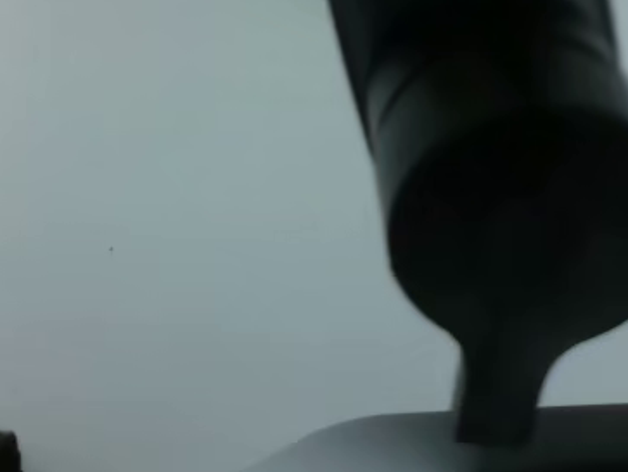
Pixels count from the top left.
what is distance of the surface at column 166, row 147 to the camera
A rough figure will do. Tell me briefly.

Somewhere near 284 millimetres.

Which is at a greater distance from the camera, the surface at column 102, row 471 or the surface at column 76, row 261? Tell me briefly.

The surface at column 102, row 471, by depth.

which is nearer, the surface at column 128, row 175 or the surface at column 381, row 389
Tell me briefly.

The surface at column 128, row 175 is nearer the lens.

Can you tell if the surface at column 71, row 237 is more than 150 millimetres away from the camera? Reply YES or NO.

YES

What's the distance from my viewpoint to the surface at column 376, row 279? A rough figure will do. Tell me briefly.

316 millimetres, roughly.

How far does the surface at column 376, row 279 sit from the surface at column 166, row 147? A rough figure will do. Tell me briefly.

Straight line: 76 millimetres.

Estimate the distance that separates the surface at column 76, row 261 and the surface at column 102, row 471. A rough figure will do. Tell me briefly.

The distance is about 88 millimetres.

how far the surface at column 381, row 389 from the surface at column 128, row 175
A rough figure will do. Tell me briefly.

About 111 millimetres, straight-line.

